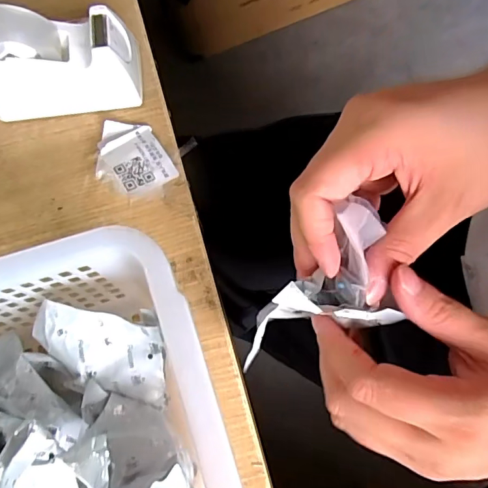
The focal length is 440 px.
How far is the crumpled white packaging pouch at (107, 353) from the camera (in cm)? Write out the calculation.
Opposite edges: (33, 325), (164, 369)
Actual span ≈ 7.9 cm
Span in the image = √((164 − 33)² + (369 − 325)²) = 138 px
Depth = focal length × actual span ÷ span in the image = 440 × 7.9 ÷ 138 = 25.2 cm
